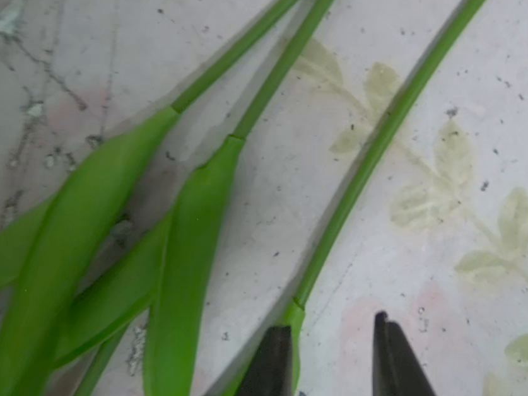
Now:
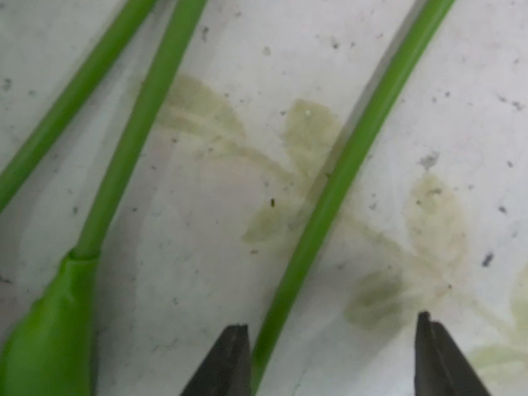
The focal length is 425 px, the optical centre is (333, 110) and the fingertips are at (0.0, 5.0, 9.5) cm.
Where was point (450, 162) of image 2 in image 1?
[465, 115]
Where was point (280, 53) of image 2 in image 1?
[370, 32]
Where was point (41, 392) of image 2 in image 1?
[194, 228]
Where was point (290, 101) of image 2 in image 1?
[372, 63]
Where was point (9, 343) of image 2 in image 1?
[183, 189]
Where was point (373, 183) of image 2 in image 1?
[416, 122]
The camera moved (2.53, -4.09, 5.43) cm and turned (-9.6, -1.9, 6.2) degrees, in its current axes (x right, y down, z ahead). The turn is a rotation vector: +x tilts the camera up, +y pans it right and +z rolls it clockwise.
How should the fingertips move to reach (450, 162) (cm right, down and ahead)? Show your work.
In image 1: (465, 115)
Lens distortion: small
With the camera's turn undone = (465, 115) rotated by (9.6, 1.9, -6.2) degrees = (479, 27)
Parallax in y = 27 - 162 = -135 px
Pixels from centre = 27 - 110 = -83 px
Depth = (focal length × move down - pixels from centre × move ahead) / parallax = (425 × (-4.09) - (-83) × 5.43) / (-135) = (-1738.25 - (-450.69)) / (-135) = -1287.56 / (-135) = 9.5 cm
Right of the camera = (x - centre x) × depth / focal length = (450 - 333) × 9.5 / 425 = 2.6 cm
Down from the camera = (y - centre y) × depth / focal length = (162 - 110) × 9.5 / 425 = 1.2 cm
From the fingertips = (right, down, depth) - fingertips = (2.6, 1.2, 9.5) - (0.0, 5.0, 9.5) = (2.6, -3.8, 0.0) cm
Between the fingers? no
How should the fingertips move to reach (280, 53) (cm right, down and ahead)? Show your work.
In image 1: (370, 32)
Lens distortion: small
With the camera's turn undone = (370, 32) rotated by (9.6, 1.9, -6.2) degrees = (373, -50)
Parallax in y = -50 - 53 = -103 px
Pixels from centre = -50 - 110 = -160 px
Depth = (focal length × move down - pixels from centre × move ahead) / parallax = (425 × (-4.09) - (-160) × 5.43) / (-103) = (-1738.25 - (-868.8)) / (-103) = -869.45 / (-103) = 8.4 cm
Right of the camera = (x - centre x) × depth / focal length = (280 - 333) × 8.4 / 425 = -1.0 cm
Down from the camera = (y - centre y) × depth / focal length = (53 - 110) × 8.4 / 425 = -1.1 cm
From the fingertips = (right, down, depth) - fingertips = (-1.0, -1.1, 8.4) - (0.0, 5.0, 9.5) = (-1.0, -6.1, -1.1) cm
Between the fingers? no
